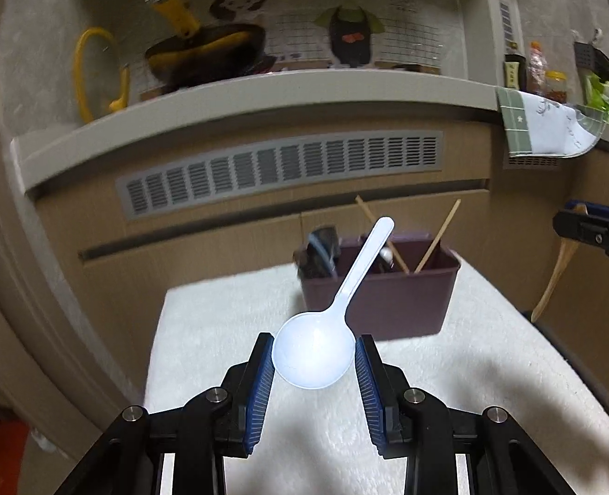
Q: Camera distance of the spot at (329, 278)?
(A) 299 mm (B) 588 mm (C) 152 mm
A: A
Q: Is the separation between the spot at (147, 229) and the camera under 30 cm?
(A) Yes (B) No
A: B
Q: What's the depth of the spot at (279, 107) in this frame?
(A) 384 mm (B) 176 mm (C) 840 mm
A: A
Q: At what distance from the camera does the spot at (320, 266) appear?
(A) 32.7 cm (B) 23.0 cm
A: A
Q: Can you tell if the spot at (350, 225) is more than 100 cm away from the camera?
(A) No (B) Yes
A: A
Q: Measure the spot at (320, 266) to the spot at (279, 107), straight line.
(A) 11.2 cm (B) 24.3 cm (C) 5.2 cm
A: B
